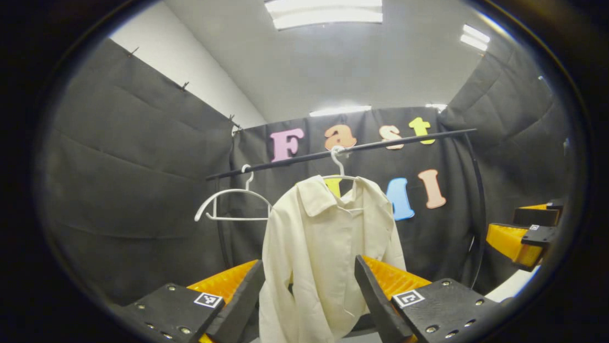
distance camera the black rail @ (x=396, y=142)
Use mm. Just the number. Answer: 459
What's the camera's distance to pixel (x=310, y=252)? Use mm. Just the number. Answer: 355
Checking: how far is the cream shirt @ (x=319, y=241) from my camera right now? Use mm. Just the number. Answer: 361
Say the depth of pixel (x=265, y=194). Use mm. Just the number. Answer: 1177
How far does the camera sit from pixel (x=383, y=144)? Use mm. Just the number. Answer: 468
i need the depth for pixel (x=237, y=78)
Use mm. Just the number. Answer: 2389
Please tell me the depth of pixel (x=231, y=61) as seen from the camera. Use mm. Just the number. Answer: 2016
